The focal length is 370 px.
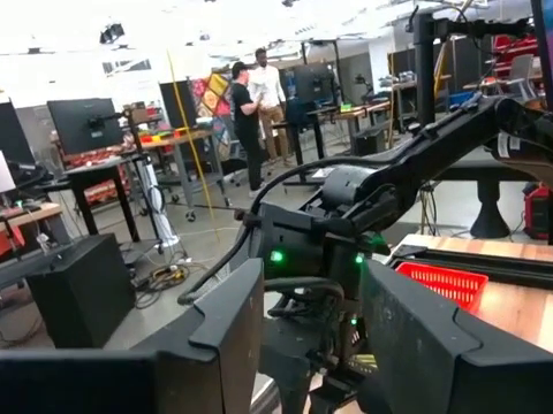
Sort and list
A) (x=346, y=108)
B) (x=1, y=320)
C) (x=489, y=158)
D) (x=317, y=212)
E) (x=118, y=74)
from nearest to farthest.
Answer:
(x=317, y=212)
(x=489, y=158)
(x=1, y=320)
(x=346, y=108)
(x=118, y=74)

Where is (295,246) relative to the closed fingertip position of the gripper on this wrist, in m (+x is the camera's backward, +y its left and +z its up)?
(-0.209, -0.005, -0.014)

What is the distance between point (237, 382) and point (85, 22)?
599.5 cm

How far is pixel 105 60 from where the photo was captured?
5183 mm

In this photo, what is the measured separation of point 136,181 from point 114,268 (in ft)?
5.091

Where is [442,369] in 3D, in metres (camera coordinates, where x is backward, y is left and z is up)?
(-0.063, -0.028, -0.028)

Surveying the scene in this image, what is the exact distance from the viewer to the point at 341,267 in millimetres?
339

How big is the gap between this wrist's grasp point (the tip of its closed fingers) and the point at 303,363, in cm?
20.7

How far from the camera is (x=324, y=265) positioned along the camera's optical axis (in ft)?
1.114

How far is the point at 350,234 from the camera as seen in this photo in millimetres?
327

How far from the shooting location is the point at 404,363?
77 mm

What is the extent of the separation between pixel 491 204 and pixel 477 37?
1.963 m

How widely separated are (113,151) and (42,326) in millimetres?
1642

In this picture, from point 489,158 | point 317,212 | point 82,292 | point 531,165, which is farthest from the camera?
point 82,292

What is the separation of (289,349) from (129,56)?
5812 mm

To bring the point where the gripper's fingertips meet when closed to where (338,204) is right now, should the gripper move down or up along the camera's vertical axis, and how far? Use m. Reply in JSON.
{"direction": "up", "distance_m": 0.023}

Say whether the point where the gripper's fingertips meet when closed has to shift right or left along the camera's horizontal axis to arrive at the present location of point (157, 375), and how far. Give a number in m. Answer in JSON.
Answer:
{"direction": "left", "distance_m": 0.022}

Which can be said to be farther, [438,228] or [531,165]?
[438,228]

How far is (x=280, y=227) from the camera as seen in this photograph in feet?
1.051

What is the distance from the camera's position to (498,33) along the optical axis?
42.43 inches

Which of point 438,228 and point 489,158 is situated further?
point 438,228

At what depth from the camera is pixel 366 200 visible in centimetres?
33.5

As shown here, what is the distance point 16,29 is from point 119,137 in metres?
2.632

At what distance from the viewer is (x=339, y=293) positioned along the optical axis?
0.335m

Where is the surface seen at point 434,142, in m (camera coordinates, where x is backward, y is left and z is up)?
(-0.370, -0.158, 0.065)

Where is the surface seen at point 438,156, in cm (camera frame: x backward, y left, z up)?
(-37.2, -16.2, 5.0)

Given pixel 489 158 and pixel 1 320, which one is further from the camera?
pixel 1 320
